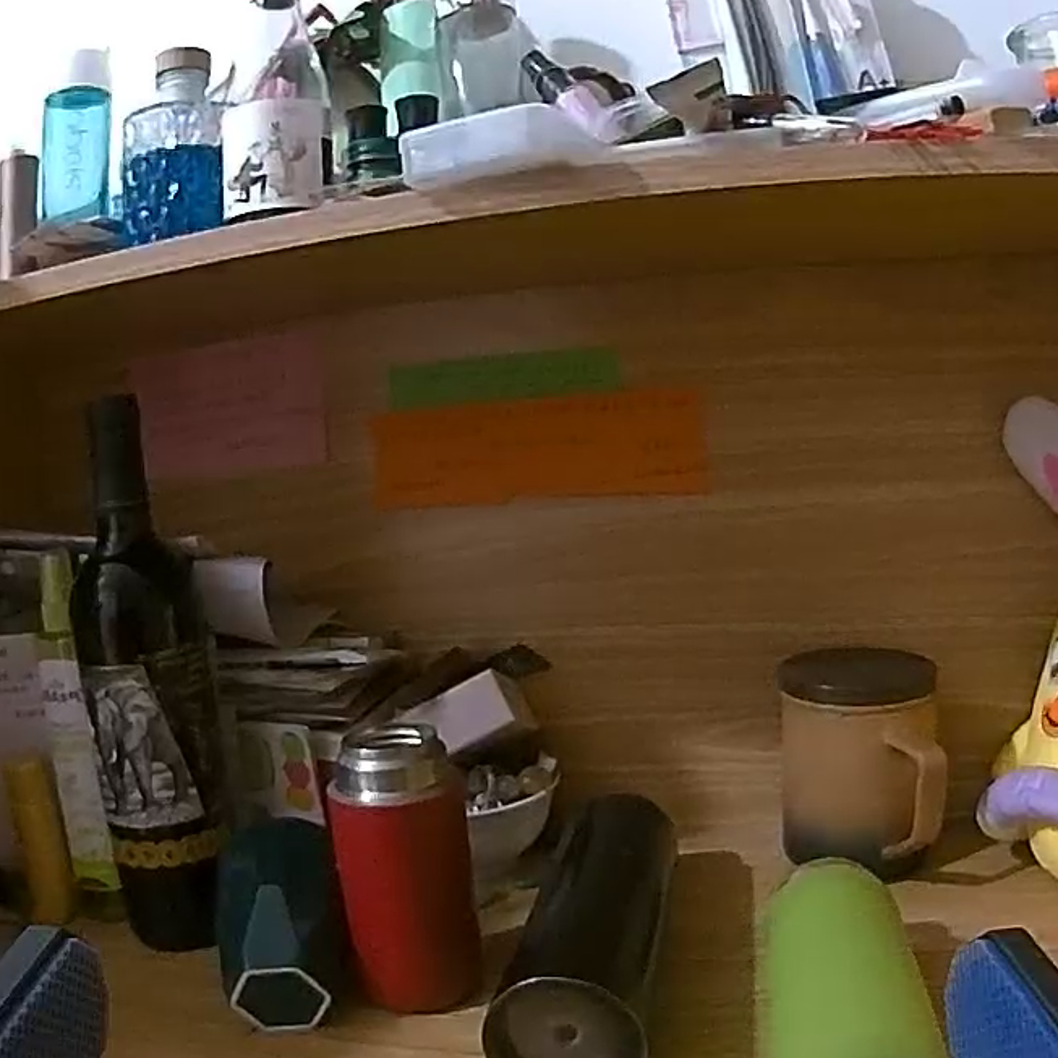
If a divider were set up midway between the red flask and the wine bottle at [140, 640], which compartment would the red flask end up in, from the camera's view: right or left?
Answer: right
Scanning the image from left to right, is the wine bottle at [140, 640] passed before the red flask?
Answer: yes
